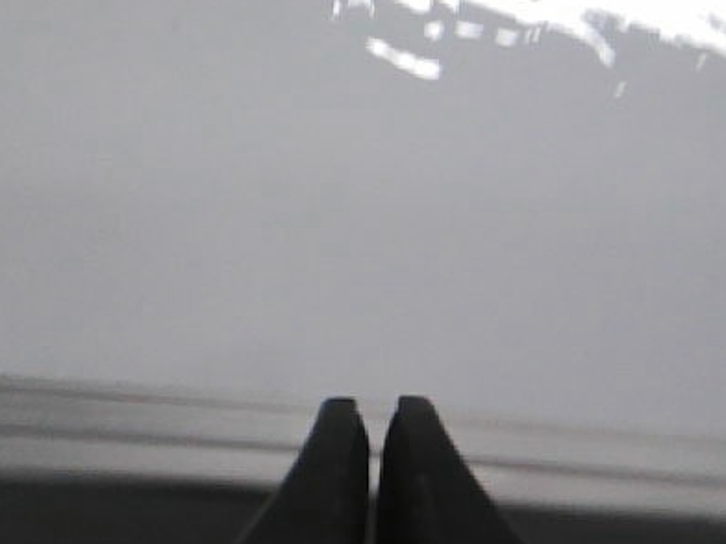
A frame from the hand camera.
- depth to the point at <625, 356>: 8.5 in
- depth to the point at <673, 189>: 8.8 in
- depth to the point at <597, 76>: 8.7 in
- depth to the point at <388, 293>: 8.2 in
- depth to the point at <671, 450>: 8.4 in
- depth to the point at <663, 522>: 8.3 in
